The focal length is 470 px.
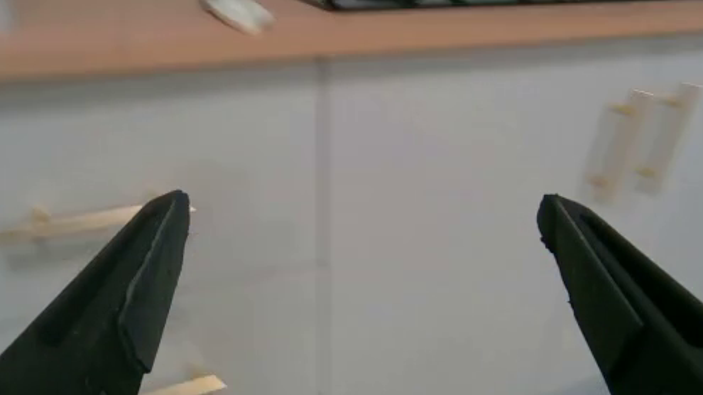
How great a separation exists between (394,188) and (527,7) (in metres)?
0.25

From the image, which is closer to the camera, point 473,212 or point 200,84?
point 200,84

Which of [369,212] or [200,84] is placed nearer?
[200,84]

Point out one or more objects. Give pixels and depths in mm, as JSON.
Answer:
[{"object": "utensil", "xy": [236, 6], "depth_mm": 401}, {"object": "cabinet fronts", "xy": [449, 247], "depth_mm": 635}]

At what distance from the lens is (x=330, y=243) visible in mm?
545

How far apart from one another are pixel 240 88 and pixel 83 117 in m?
0.13

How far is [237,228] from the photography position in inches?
18.93

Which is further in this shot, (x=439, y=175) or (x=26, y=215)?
(x=439, y=175)

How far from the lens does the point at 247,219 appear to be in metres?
0.48

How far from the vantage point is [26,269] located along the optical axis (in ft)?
1.32

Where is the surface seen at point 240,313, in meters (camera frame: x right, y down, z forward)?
(-0.129, 0.135, 0.530)

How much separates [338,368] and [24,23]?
0.54 m

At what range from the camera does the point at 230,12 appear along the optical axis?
39.7 centimetres

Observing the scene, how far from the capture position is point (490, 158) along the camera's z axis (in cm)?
58.6

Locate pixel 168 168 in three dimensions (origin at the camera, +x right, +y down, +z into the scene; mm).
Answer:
(-167, -26, 418)

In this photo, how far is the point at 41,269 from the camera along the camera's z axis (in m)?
0.41

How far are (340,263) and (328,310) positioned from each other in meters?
0.07

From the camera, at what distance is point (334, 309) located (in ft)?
1.95
